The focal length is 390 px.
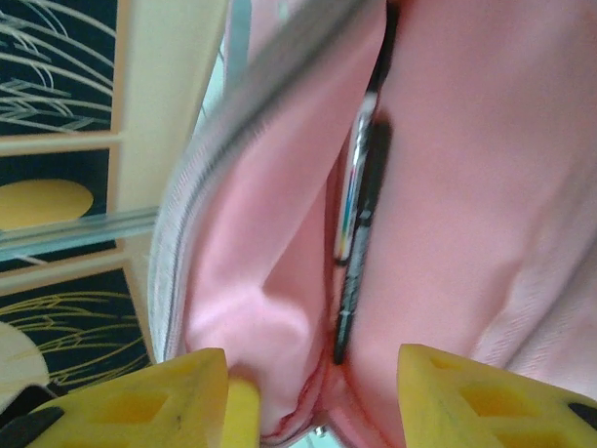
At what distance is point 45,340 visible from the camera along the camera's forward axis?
2.259ft

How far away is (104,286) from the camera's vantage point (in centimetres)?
76.9

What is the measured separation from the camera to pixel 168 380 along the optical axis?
74mm

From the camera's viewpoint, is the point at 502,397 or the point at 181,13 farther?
the point at 181,13

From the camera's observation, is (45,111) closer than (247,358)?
No

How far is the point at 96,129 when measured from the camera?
22.96 inches

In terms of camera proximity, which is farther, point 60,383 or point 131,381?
point 60,383

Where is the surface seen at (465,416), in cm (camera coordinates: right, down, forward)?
(2.6, 3.0, 6.0)

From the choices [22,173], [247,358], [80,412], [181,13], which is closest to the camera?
[80,412]

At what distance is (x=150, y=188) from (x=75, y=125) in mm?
234

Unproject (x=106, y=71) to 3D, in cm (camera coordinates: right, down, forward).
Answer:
(-25.1, -19.9, 50.4)

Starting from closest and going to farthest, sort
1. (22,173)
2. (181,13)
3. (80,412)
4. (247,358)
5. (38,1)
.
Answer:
1. (80,412)
2. (247,358)
3. (38,1)
4. (181,13)
5. (22,173)

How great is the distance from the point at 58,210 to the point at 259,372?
0.701 metres

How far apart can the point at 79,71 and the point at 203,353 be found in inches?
20.76

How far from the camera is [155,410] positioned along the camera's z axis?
0.231ft

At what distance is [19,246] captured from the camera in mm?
725

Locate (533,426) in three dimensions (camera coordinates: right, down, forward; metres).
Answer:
(0.035, 0.030, 0.057)

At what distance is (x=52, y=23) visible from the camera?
0.424 meters

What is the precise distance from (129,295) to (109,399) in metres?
0.781

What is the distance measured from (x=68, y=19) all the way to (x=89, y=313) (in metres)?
0.526

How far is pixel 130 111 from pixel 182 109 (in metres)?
0.079

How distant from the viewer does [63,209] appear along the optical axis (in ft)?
2.386

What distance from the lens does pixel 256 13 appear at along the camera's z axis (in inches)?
11.22
